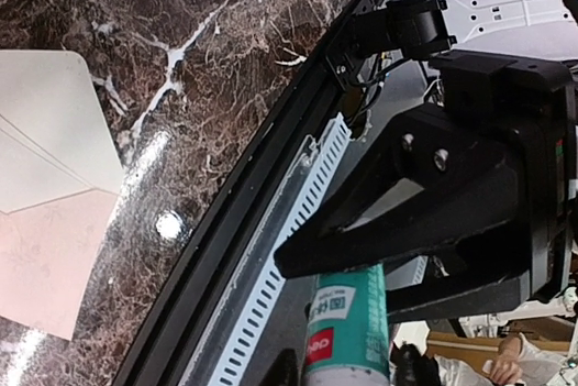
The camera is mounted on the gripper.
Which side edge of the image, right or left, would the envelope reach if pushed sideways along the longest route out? Right
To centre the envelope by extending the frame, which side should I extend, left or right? Left
